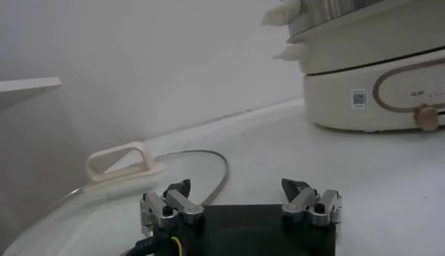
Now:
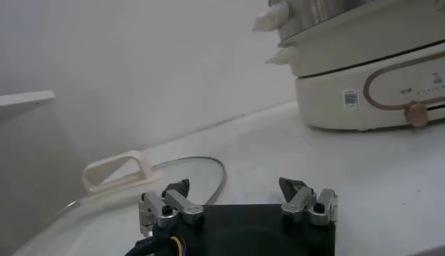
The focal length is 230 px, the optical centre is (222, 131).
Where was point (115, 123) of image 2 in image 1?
[119, 113]
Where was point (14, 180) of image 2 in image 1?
[18, 165]
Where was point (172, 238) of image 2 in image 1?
on the gripper
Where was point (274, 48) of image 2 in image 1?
[283, 44]
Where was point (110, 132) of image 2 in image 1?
[114, 122]
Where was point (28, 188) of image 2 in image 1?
[31, 173]
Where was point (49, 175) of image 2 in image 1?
[52, 162]
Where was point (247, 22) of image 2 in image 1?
[257, 17]
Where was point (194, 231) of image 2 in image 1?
on the gripper
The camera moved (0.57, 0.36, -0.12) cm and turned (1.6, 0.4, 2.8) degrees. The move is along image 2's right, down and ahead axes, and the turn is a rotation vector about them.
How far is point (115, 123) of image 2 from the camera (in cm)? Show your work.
In image 1: (119, 113)
Lens distortion: small
With the camera's turn undone = (119, 113) rotated by (-1.6, -0.4, -2.8) degrees = (117, 124)
Shift in x = 117 - 115 = 2 px, too small to triangulate
Depth ≈ 72.5 cm
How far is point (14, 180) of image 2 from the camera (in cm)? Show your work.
In image 1: (18, 165)
Lens distortion: small
With the camera's turn undone = (18, 165) rotated by (-1.6, -0.4, -2.8) degrees = (16, 182)
Shift in x = 16 - 14 = 2 px, too small to triangulate
Depth ≈ 76.9 cm
